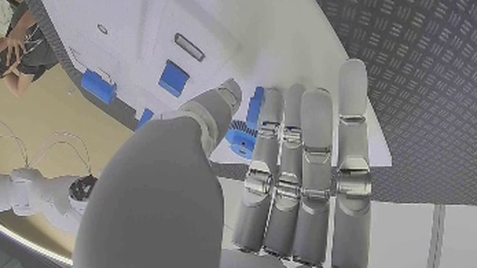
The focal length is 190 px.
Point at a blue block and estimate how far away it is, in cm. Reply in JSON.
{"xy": [173, 80], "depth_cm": 14.8}
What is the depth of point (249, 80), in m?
0.142
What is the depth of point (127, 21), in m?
0.124
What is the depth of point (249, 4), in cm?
9.1
